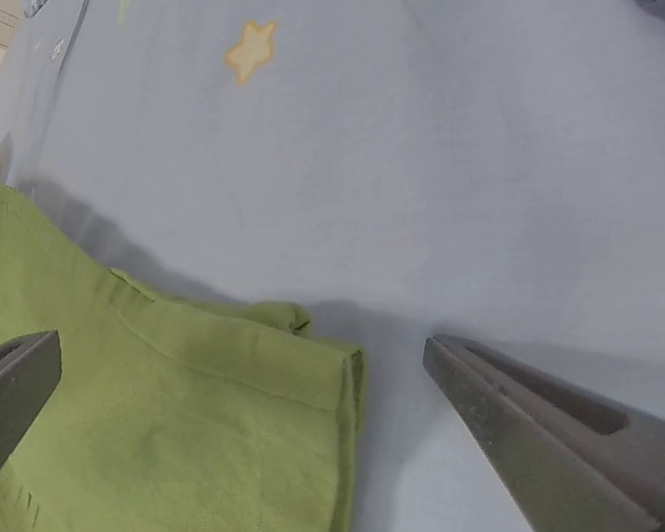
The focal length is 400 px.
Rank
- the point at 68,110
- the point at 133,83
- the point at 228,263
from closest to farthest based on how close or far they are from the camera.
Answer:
the point at 228,263 → the point at 133,83 → the point at 68,110

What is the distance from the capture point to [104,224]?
21.7cm

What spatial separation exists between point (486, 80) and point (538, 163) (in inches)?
1.12

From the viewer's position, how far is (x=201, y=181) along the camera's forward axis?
17.0 cm

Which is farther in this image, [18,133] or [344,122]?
[18,133]

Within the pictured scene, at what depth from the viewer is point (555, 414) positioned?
0.223 feet

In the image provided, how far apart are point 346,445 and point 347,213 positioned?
0.219 ft

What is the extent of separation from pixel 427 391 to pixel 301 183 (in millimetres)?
77

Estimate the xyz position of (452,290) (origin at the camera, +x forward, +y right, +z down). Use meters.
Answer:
(0.107, 0.031, 0.007)

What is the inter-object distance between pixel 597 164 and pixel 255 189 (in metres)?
0.112

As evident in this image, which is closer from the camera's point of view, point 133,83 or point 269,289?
point 269,289

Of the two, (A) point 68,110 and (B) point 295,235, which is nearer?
(B) point 295,235

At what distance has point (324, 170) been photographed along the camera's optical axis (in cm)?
13.3

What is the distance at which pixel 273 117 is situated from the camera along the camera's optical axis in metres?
0.150

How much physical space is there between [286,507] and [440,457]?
4.6cm

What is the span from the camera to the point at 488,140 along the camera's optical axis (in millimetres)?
104

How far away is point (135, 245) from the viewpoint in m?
0.193

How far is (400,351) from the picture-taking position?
0.369 feet

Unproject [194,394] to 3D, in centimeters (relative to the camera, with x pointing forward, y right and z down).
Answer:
(13.8, -4.6, 4.7)

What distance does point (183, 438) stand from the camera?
0.139 meters

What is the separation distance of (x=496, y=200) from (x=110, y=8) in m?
0.399

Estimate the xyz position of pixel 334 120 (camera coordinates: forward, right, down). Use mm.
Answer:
(133, 2, -50)

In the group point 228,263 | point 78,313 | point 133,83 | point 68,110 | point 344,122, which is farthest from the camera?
point 68,110
